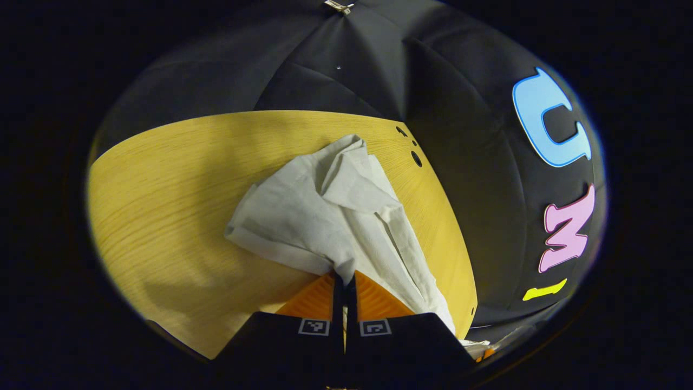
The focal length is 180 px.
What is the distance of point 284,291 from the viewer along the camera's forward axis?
105 millimetres

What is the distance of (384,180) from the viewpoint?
0.848 ft

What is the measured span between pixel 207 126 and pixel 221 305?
0.161 meters

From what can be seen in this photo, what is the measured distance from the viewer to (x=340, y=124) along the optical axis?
25.5cm

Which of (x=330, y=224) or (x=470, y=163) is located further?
(x=470, y=163)

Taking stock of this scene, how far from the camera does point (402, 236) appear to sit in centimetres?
21.3

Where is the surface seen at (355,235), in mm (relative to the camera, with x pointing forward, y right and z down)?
(165, 10, 42)

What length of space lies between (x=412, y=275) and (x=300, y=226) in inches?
6.42

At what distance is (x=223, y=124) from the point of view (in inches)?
4.64

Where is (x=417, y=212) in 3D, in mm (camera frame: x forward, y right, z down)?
(317, 139, 32)

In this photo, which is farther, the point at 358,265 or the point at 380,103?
the point at 380,103

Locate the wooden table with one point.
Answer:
(162,195)

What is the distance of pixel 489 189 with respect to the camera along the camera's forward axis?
15.57 inches

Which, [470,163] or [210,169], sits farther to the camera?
[470,163]

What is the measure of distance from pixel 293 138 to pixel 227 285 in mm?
169

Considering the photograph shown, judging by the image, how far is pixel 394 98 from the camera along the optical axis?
436 mm

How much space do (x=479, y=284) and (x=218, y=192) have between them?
87.6 centimetres

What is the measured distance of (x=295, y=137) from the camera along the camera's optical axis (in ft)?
0.581
